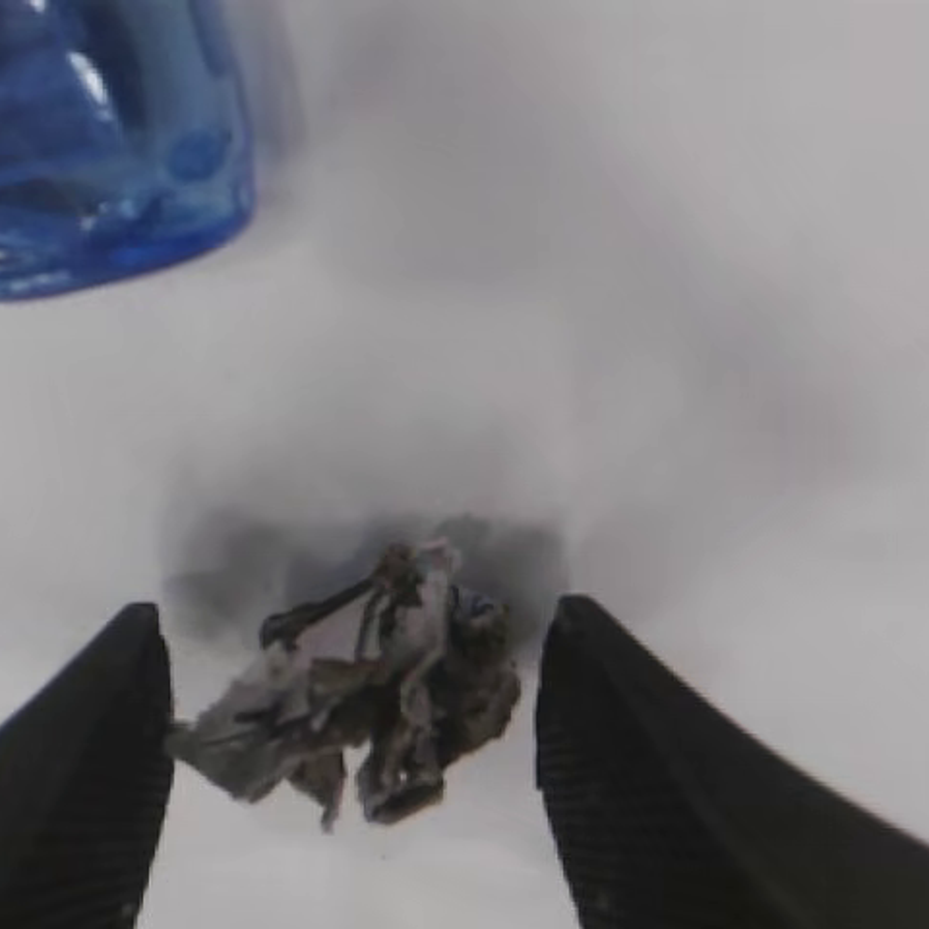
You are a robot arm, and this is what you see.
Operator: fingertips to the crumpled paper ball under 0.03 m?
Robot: yes
